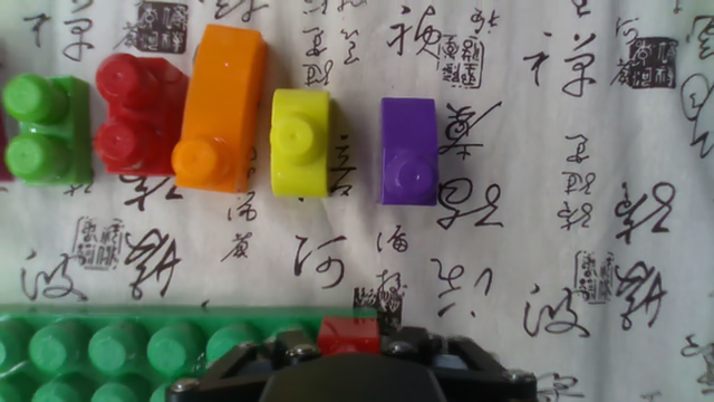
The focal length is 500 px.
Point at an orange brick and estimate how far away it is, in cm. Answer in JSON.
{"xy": [212, 151], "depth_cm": 25.0}
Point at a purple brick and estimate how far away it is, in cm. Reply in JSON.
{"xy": [409, 146], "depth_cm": 27.5}
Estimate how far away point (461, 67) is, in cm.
30.8
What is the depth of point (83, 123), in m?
0.296
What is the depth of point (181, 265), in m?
0.303
